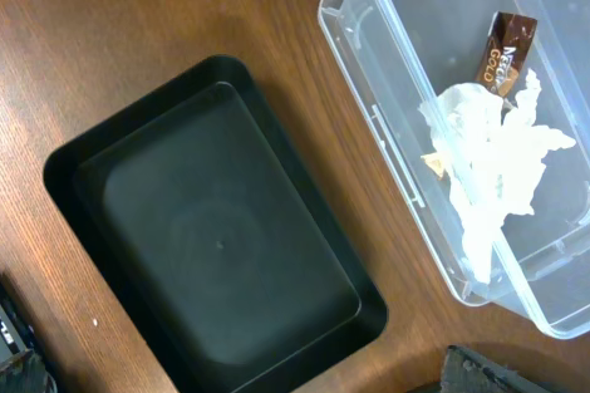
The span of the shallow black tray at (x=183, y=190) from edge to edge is 20cm.
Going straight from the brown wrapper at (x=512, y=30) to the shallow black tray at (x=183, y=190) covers 32cm.
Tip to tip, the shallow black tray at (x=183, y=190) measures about 28cm.
